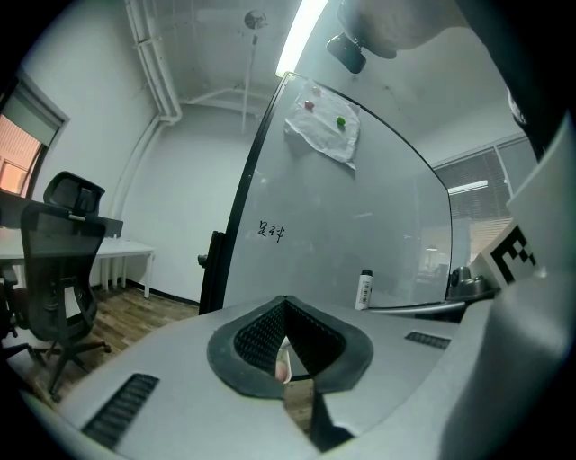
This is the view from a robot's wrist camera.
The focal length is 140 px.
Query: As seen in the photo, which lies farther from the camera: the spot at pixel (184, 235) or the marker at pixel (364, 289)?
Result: the spot at pixel (184, 235)
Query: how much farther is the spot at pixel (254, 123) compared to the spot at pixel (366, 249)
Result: 71.3 in
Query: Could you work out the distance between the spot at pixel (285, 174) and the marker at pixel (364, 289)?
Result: 9.3 in
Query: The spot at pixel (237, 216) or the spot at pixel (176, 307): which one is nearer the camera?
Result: the spot at pixel (237, 216)
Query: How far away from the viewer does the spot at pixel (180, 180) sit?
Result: 66.7 in
